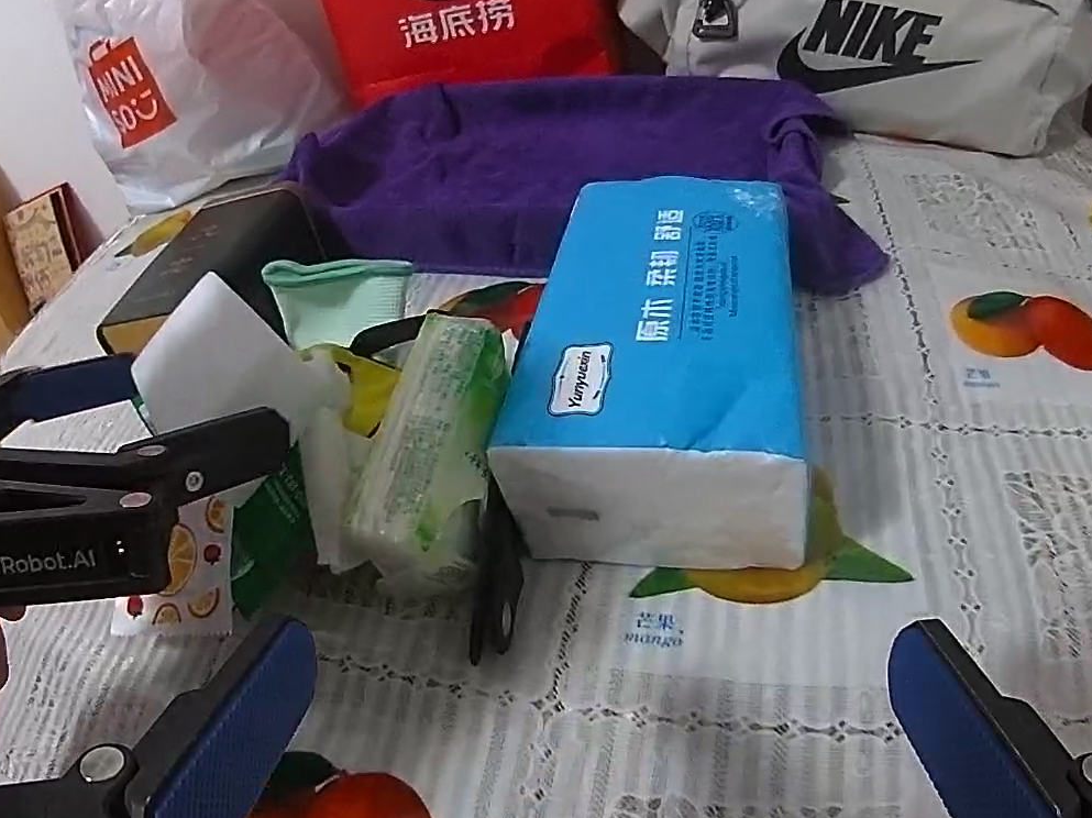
1. ok so the purple towel at [444, 177] and the blue tissue pack at [646, 435], which one is further away from the camera in this shot
purple towel
2. How much is the width of the blue tissue pack at [646, 435] in cm? A rough figure will do. Just the number.
8
